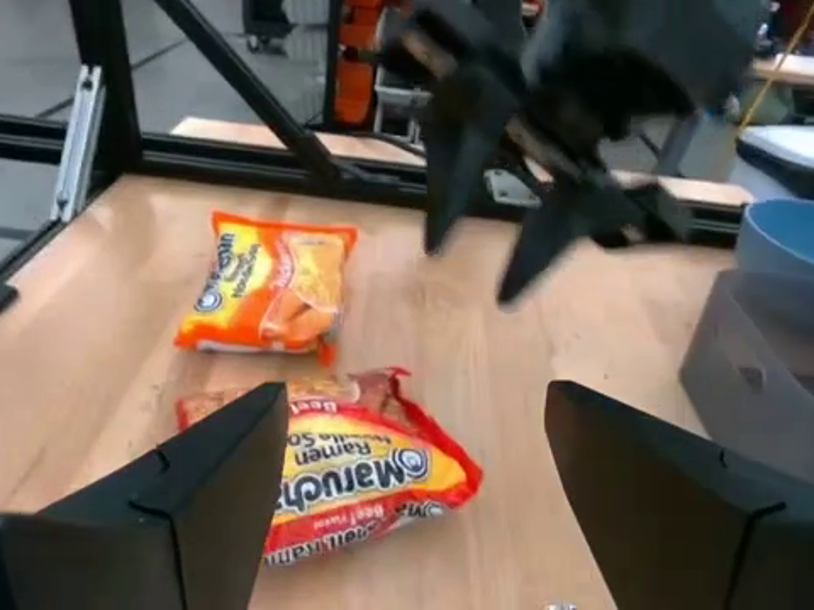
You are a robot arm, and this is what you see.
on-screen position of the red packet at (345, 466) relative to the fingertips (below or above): below
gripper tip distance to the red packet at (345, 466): 16.3cm
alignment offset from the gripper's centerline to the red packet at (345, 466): 1.9cm to the left and 10.7cm down
